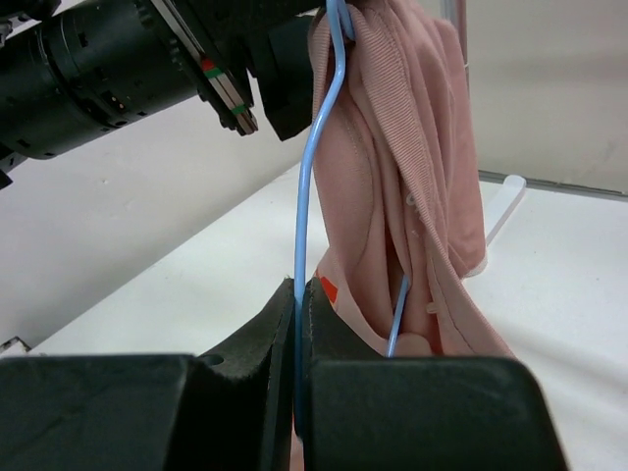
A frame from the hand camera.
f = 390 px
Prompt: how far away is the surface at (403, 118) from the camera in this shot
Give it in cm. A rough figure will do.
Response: From where the picture was taken, the surface at (403, 118) is about 16 cm away.

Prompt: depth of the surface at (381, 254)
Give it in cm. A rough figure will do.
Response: The camera sees the surface at (381, 254) at a depth of 19 cm.

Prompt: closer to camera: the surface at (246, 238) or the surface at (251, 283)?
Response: The surface at (246, 238) and the surface at (251, 283) differ in depth, and the closer of them is the surface at (251, 283).

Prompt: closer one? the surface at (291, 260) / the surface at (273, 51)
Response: Looking at the surface at (291, 260) and the surface at (273, 51), what sits nearer the lens is the surface at (273, 51).

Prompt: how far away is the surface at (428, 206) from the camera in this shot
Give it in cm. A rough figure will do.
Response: The depth of the surface at (428, 206) is 18 cm.

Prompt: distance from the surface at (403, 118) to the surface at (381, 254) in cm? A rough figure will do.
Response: The direct distance between the surface at (403, 118) and the surface at (381, 254) works out to 6 cm.

